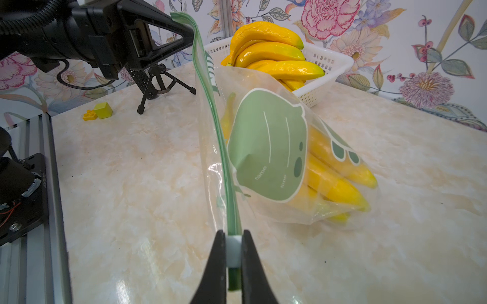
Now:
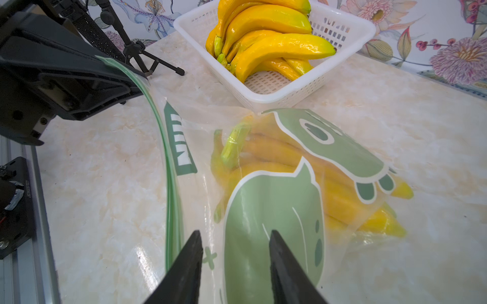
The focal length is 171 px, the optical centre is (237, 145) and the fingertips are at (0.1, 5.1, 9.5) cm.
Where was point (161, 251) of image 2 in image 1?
[173, 234]
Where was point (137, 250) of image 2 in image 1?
[150, 233]
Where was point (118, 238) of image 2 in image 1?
[132, 222]
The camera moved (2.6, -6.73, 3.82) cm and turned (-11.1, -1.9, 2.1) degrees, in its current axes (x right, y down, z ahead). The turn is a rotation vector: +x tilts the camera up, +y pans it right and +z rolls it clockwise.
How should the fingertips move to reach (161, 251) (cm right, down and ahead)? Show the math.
Same point in image 1: (173, 234)
Lens distortion: small
Corrected for the turn = (173, 234) rotated by (11.1, 1.9, -2.1) degrees = (186, 197)
Parallax in y = 197 - 251 = -54 px
Pixels from centre = 197 - 145 = 52 px
Depth = (focal length × move down - pixels from centre × move ahead) / parallax = (171 × (-6.73) - 52 × 3.82) / (-54) = (-1150.83 - 198.64) / (-54) = -1349.47 / (-54) = 25.0 cm
Right of the camera ≈ -11.2 cm
Down from the camera ≈ 14.6 cm
From the fingertips = (right, down, depth) - fingertips = (-11.2, 14.6, 25.0) - (0.1, 5.1, 9.5) = (-11.3, 9.5, 15.5) cm
Is that point where the fingertips would close? no
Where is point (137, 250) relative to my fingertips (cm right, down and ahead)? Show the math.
Same point in image 1: (150, 233)
Lens distortion: small
Corrected for the turn = (150, 233) rotated by (11.1, 1.9, -2.1) degrees = (166, 196)
Parallax in y = 196 - 250 = -54 px
Pixels from centre = 196 - 145 = 51 px
Depth = (focal length × move down - pixels from centre × move ahead) / parallax = (171 × (-6.73) - 51 × 3.82) / (-54) = (-1150.83 - 194.82) / (-54) = -1345.65 / (-54) = 24.9 cm
Right of the camera ≈ -14.8 cm
Down from the camera ≈ 14.4 cm
From the fingertips = (right, down, depth) - fingertips = (-14.8, 14.4, 24.9) - (0.1, 5.1, 9.5) = (-14.9, 9.3, 15.4) cm
Is that point where the fingertips would close? no
